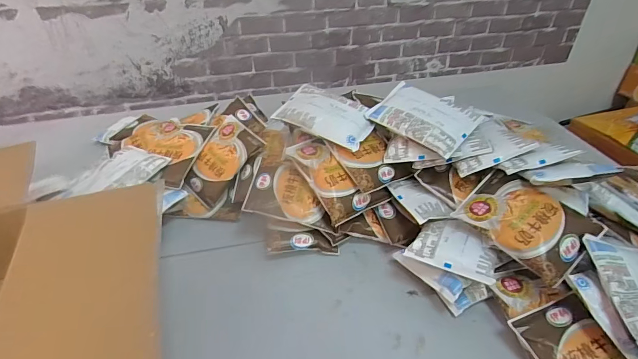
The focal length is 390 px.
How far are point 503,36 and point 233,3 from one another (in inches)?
33.56

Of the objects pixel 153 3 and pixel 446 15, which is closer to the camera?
pixel 153 3

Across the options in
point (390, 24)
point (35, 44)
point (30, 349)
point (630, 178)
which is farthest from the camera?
point (390, 24)

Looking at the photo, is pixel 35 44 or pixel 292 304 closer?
pixel 292 304

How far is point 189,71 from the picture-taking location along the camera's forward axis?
1.016m

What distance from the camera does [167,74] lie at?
3.292 feet

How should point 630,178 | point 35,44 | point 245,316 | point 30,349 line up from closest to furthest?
point 30,349
point 245,316
point 630,178
point 35,44

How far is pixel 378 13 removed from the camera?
106.8 cm

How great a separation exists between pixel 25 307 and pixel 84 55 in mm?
779

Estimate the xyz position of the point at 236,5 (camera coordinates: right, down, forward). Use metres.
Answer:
(-0.203, -0.426, 0.952)

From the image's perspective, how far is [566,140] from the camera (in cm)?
78.9

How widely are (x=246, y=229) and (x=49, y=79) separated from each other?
0.722 m

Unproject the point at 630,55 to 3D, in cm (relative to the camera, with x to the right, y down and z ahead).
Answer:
(120.4, -48.0, 149.9)

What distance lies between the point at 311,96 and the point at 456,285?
31.7 cm

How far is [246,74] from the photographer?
1062mm

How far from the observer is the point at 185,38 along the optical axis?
96.7 centimetres

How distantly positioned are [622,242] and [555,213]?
14.6cm

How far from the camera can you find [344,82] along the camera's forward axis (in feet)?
3.825

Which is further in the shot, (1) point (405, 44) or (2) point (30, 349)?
(1) point (405, 44)

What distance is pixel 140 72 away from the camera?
0.976 meters

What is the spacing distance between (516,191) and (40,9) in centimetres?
99.8

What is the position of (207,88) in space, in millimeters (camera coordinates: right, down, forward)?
(-305, -247, 1058)

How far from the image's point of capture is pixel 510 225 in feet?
1.445
